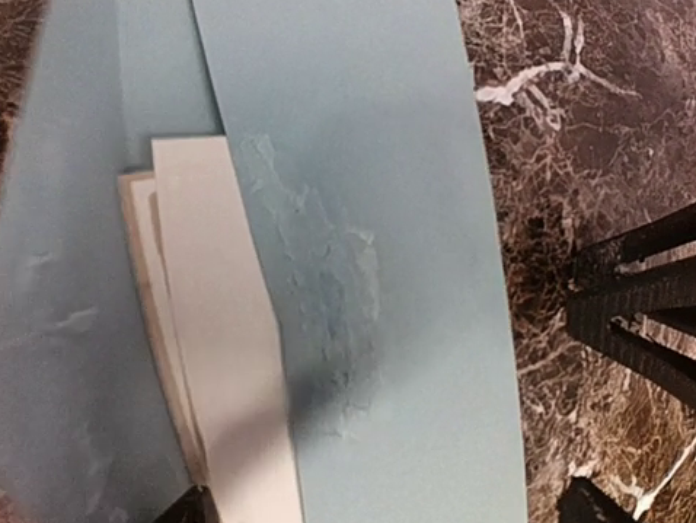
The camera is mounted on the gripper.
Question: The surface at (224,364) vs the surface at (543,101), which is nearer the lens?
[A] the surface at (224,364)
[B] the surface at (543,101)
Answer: A

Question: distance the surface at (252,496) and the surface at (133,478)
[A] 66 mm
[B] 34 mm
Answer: B

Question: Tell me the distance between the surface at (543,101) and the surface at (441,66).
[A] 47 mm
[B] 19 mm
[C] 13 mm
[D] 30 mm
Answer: A

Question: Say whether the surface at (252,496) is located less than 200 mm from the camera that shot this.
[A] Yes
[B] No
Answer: A

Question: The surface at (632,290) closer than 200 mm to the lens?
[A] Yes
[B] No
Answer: A

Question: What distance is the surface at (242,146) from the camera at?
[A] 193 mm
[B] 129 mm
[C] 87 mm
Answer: B

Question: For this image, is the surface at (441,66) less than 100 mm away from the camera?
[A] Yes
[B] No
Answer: B

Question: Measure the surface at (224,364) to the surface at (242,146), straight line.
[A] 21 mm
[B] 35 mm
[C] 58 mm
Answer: C

